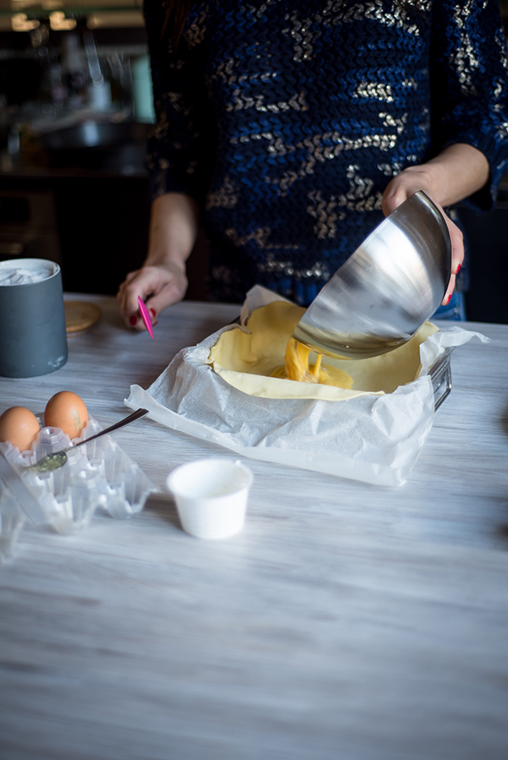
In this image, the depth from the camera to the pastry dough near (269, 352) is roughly 1.308 meters.
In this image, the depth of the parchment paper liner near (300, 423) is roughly 1.102 meters.
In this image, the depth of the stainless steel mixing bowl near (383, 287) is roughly 1.073 meters.
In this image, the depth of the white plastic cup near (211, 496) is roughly 0.996 meters.
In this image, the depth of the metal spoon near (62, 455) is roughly 1.068 meters.
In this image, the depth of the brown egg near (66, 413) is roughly 1.134 meters.
